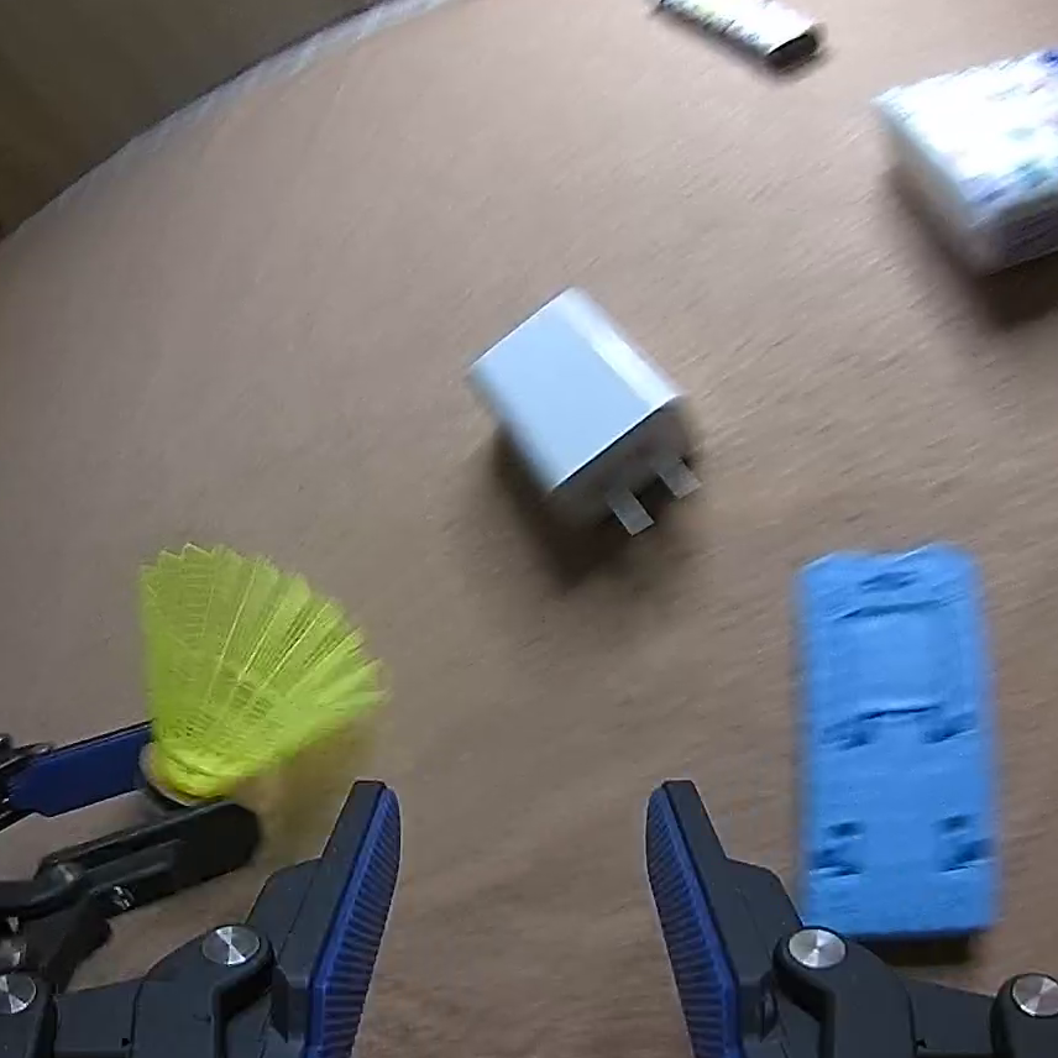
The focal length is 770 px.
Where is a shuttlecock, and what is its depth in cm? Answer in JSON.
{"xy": [252, 666], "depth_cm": 17.7}
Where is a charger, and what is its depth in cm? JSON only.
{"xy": [579, 401], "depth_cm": 15.8}
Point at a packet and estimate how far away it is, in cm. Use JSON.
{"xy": [1030, 151], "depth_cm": 11.8}
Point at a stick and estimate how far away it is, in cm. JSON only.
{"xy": [736, 15], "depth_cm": 19.5}
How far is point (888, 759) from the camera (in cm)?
12.5
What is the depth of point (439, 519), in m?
0.20
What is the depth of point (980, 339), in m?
0.14
